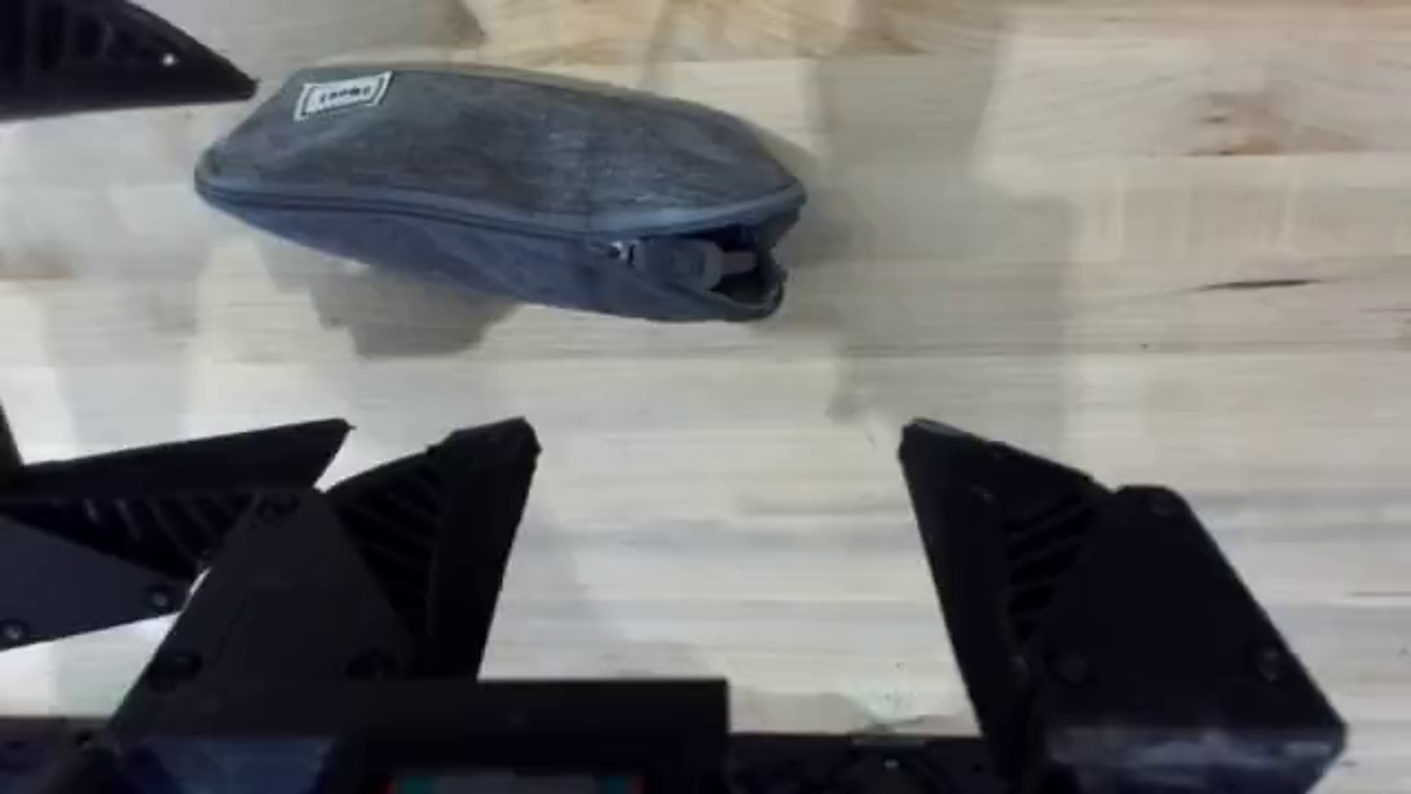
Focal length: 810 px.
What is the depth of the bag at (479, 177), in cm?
30.7
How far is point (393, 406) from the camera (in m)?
0.42
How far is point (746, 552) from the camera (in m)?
0.44
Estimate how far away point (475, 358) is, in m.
0.41
